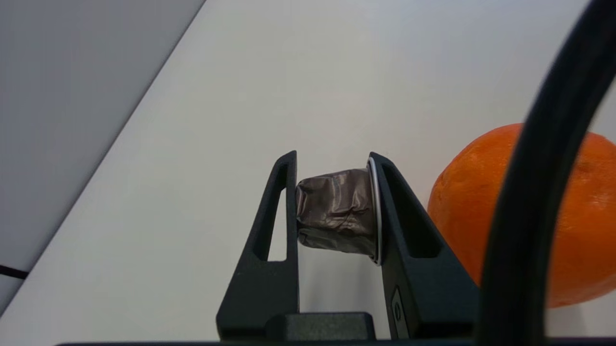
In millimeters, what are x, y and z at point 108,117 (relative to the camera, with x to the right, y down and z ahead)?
(-143, -42, 215)

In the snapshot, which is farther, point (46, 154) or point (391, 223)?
point (46, 154)

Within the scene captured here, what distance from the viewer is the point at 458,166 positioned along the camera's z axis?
0.395ft

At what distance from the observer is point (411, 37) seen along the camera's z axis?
0.258m

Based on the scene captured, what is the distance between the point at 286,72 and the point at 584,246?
0.212 meters

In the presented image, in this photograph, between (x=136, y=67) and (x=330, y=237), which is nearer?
(x=330, y=237)

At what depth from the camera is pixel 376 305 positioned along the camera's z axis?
0.511ft

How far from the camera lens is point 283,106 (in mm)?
229

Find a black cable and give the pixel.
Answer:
(538, 191)

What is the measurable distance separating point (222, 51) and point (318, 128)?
4.83 inches

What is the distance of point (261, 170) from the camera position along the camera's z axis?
0.662 feet

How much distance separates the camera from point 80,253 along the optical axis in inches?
7.15

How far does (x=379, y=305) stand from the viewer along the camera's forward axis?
0.512 feet

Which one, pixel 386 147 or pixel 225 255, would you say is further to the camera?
pixel 386 147

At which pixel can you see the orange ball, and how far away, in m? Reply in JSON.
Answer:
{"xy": [573, 216], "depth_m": 0.102}

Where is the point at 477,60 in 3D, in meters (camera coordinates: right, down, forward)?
(0.128, -0.091, 0.239)

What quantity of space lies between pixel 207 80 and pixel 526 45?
0.256m

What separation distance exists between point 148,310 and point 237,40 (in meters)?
0.223

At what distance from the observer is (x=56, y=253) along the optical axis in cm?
18.3

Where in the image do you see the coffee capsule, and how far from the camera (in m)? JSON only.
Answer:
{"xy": [336, 211], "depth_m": 0.137}
